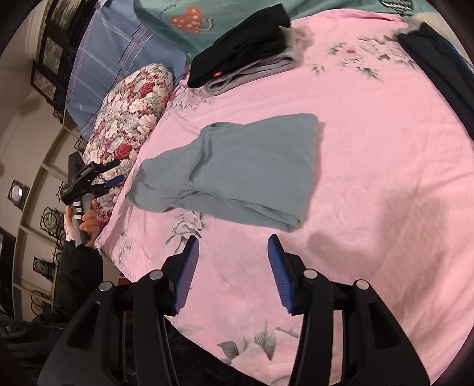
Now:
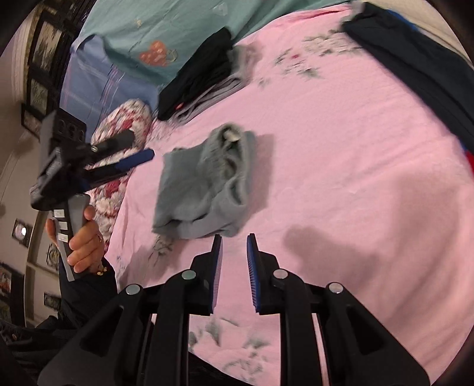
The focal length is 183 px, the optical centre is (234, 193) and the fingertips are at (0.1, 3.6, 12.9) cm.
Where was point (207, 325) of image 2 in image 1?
[257, 335]
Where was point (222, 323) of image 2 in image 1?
[277, 334]
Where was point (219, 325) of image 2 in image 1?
[272, 335]
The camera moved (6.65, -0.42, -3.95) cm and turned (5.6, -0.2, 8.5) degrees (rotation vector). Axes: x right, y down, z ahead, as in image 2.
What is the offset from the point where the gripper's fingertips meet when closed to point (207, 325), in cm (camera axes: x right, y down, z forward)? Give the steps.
In image 1: (257, 335)
Lens distortion: too large to triangulate
Estimated depth ≈ 15.4 cm
Right of the camera ≈ -2.9 cm
Down from the camera ≈ 13.7 cm
Offset = (right, down, depth) - fingertips = (-2.9, 13.7, 15.4) - (0.1, 3.6, 12.9) = (-3.0, 10.1, 2.5) cm
Between the fingers? no
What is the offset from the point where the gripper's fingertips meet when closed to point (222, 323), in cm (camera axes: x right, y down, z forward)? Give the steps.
In image 1: (277, 334)
Lens distortion: too large to triangulate
Estimated depth ≈ 14.6 cm
Right of the camera ≈ -1.2 cm
Down from the camera ≈ 12.7 cm
Offset = (right, down, depth) - fingertips = (-1.2, 12.7, 14.6) - (0.1, 3.6, 12.9) = (-1.3, 9.1, 1.7) cm
Between the fingers? no
